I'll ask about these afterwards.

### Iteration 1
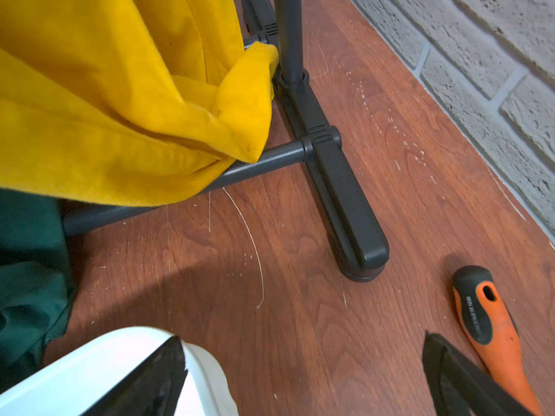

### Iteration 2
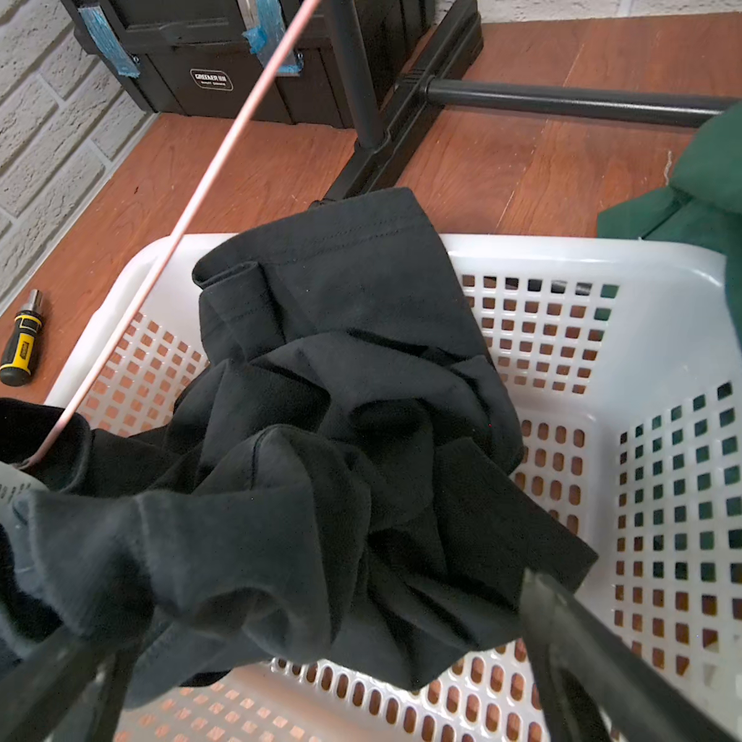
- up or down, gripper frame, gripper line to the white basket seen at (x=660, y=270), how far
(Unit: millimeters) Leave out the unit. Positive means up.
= +42
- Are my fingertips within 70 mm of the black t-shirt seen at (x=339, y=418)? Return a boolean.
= False
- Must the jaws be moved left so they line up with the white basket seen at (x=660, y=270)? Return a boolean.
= False
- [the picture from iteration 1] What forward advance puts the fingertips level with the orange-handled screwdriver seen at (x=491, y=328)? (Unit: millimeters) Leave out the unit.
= 53
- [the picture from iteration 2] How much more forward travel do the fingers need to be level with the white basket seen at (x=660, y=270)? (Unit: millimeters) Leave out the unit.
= 113
